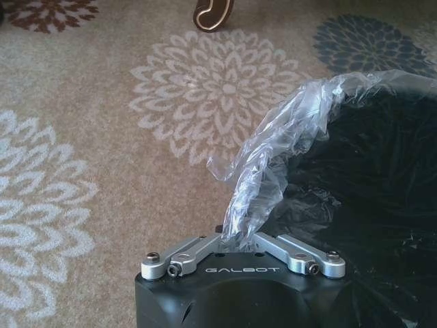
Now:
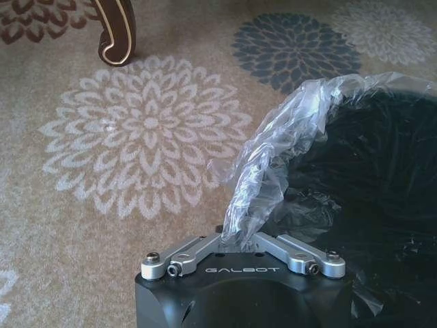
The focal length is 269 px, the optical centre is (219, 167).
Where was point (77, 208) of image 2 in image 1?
[154, 146]
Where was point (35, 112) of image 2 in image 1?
[128, 55]
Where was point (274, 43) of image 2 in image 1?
[354, 44]
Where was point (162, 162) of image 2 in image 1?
[234, 126]
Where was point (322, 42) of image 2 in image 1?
[401, 53]
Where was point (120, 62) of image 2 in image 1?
[209, 28]
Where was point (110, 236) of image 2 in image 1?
[180, 177]
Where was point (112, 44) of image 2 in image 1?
[209, 9]
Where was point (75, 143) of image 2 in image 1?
[159, 90]
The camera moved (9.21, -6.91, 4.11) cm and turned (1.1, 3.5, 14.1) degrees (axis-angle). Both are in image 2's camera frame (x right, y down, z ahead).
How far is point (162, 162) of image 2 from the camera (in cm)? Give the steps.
In image 1: (234, 126)
Lens distortion: small
Corrected for the turn = (234, 126) rotated by (-1.1, -3.5, -14.1) degrees = (208, 131)
Shift in x = 208 − 162 = 46 px
Pixels from centre = 208 − 219 = -11 px
Depth = (focal length × move right − pixels from centre × move ahead) / shift = (269 × 9.21 − (-11) × 4.11) / 46 = (2477.49 − (-45.21)) / 46 = 2522.7 / 46 = 54.8 cm
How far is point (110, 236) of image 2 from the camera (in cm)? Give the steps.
In image 1: (180, 177)
Lens distortion: small
Corrected for the turn = (180, 177) rotated by (-1.1, -3.5, -14.1) degrees = (167, 194)
Shift in x = 167 − 110 = 57 px
Pixels from centre = 167 − 219 = -52 px
Depth = (focal length × move right − pixels from centre × move ahead) / shift = (269 × 9.21 − (-52) × 4.11) / 57 = (2477.49 − (-213.72)) / 57 = 2691.21 / 57 = 47.2 cm
